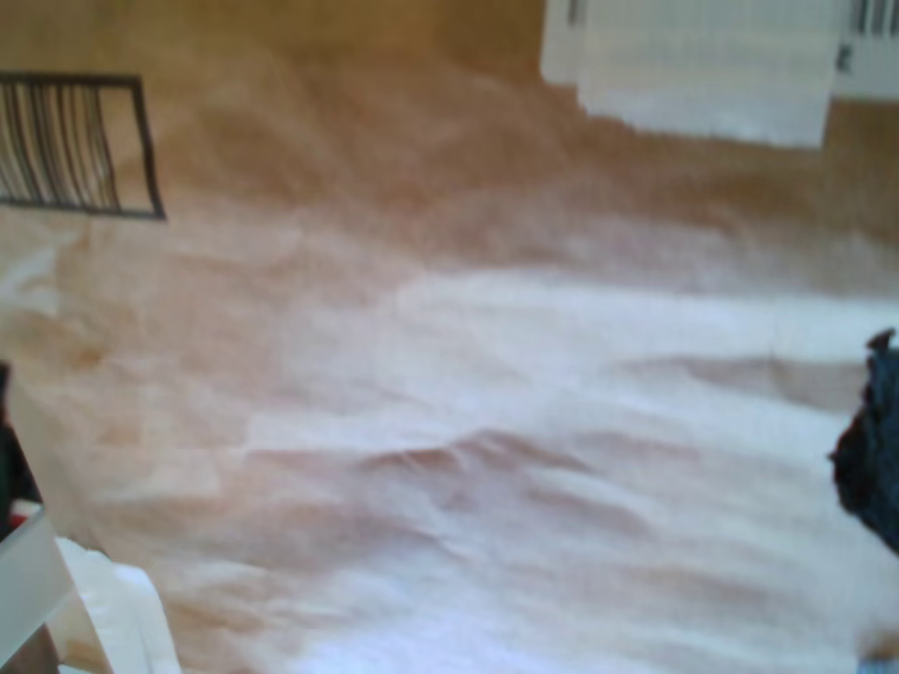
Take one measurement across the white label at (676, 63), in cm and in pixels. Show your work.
Physical size ≈ 4.9 cm
Edge pixels: (585, 58), (833, 74)
Size in the image = √((833 − 585)² + (74 − 58)²) = 249 px
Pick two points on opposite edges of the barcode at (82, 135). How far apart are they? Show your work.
Physical size ≈ 3.8 cm
Edge pixels: (82, 73), (82, 211)
Size in the image = 211 − 73 = 138 px
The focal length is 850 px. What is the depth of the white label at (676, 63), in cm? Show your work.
Distance = focal length × physical size / size in the image = 850 × 4.9 / 249 = 16.7 cm
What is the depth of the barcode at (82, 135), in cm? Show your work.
Distance = focal length × physical size / size in the image = 850 × 3.8 / 138 = 23.4 cm
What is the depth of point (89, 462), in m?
0.330
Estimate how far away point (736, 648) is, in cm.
28.8
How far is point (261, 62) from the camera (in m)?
0.202
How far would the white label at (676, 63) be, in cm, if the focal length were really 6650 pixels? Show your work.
Distance = focal length × physical size / size in the image = 6650 × 4.9 / 249 = 130.9 cm
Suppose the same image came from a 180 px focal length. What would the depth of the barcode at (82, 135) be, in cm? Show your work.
Distance = focal length × physical size / size in the image = 180 × 3.8 / 138 = 5.0 cm
